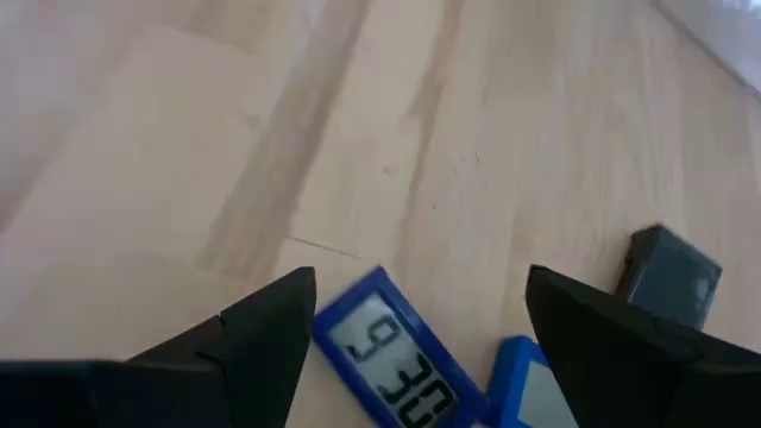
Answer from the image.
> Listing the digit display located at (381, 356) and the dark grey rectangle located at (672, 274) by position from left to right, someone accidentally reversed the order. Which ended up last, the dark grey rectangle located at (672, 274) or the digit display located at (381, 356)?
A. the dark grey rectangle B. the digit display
B
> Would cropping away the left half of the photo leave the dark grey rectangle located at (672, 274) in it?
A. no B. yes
B
